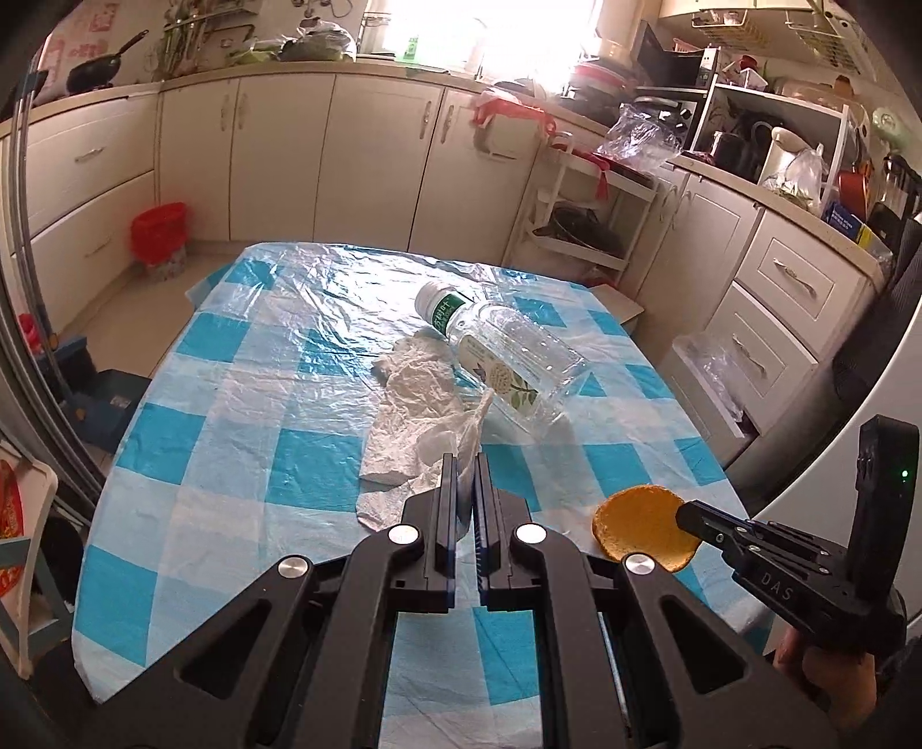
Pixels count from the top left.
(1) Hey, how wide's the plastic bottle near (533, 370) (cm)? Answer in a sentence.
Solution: A grasp on the plastic bottle near (533, 370) requires a jaw opening of about 6.1 centimetres.
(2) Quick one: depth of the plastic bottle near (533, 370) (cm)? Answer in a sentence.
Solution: From the look of it, the plastic bottle near (533, 370) is 23.8 centimetres from the camera.
